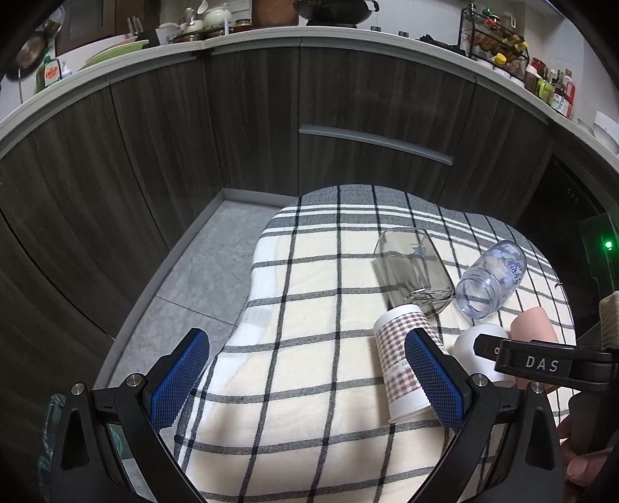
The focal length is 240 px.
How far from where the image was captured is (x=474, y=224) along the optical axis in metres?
0.364

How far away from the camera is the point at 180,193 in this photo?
0.796 metres

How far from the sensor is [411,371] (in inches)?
6.05

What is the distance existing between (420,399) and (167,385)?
156mm

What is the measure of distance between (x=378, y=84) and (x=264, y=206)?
0.770 m

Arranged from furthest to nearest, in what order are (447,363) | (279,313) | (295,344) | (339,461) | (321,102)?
(321,102) > (279,313) > (295,344) > (339,461) > (447,363)

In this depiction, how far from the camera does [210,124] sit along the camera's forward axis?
82.5cm

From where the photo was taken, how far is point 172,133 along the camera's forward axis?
0.640 meters

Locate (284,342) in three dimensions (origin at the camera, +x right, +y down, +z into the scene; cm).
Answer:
(-2.3, 7.9, 22.6)

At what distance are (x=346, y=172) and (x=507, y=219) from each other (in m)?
0.778

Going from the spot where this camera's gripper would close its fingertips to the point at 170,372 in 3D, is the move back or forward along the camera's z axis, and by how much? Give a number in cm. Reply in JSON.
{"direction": "back", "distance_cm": 6.0}

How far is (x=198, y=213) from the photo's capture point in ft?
3.138

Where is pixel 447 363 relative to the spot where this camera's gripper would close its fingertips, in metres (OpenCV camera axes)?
(0.055, 0.005, -0.055)

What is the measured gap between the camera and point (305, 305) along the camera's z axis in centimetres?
25.4

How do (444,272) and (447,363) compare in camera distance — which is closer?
(447,363)

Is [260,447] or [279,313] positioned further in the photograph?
[279,313]

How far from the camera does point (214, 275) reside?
877 mm

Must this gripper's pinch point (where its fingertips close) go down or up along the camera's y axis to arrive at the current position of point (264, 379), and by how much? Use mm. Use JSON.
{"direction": "down", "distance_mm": 74}

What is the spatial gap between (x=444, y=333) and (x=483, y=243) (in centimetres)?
21.3

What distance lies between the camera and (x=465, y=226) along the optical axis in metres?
0.359

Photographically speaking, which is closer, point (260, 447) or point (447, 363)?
point (447, 363)

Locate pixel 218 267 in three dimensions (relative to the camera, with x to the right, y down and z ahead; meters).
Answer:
(-0.350, 0.022, 0.901)

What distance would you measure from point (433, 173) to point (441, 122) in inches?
8.34

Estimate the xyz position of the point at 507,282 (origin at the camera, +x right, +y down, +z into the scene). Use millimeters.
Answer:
(235, 24, 205)

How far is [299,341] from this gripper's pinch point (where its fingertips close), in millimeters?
107

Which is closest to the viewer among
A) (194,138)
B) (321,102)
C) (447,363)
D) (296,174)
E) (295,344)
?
(447,363)

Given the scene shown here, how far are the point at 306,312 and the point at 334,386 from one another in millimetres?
84
